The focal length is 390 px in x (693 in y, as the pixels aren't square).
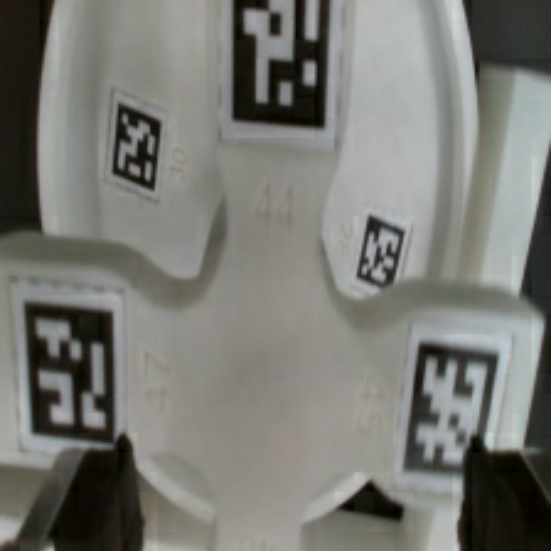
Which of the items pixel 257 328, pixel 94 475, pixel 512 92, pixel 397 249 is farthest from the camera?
pixel 397 249

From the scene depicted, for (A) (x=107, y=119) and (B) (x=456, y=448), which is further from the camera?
(A) (x=107, y=119)

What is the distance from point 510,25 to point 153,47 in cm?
17.2

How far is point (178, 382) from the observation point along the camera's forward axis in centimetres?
9.5

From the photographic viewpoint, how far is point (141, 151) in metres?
0.19

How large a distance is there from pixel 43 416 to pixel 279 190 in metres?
0.07

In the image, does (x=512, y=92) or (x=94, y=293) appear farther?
(x=512, y=92)

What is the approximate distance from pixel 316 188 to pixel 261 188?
12 millimetres

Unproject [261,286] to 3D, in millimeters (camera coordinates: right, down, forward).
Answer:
(-4, 2, 91)

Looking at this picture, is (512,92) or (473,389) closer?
(473,389)

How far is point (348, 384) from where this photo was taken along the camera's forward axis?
0.10 m

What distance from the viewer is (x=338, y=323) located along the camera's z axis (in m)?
0.09

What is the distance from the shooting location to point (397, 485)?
0.326 ft

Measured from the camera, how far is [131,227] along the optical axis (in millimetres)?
197

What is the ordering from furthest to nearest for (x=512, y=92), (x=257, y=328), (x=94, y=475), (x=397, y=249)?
(x=397, y=249), (x=512, y=92), (x=257, y=328), (x=94, y=475)

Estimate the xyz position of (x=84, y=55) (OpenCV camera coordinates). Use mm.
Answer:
(-89, -55, 178)

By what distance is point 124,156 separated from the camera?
191mm

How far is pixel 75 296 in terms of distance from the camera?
90 mm

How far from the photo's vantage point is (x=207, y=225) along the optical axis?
0.20m

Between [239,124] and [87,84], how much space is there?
130mm

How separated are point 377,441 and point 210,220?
125mm

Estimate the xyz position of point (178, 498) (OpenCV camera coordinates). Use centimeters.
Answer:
(-5.5, 7.0, 21.2)

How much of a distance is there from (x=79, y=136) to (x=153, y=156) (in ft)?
0.11
